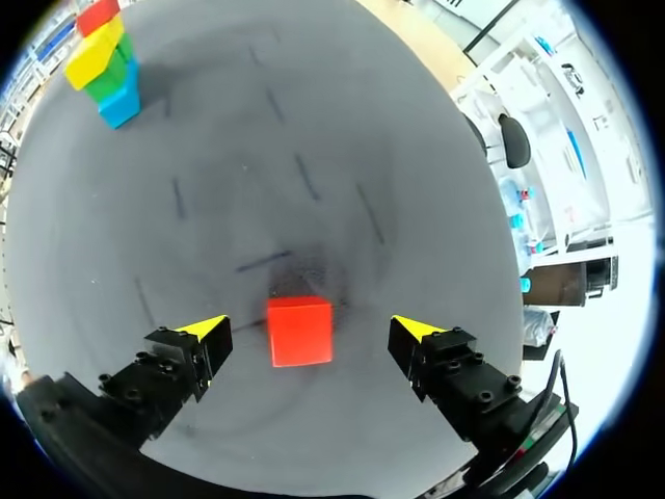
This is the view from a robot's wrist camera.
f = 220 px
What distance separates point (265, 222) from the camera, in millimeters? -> 130
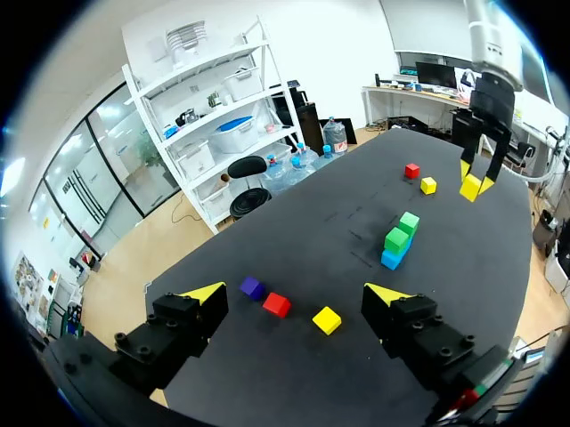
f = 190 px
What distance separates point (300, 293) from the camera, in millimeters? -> 308
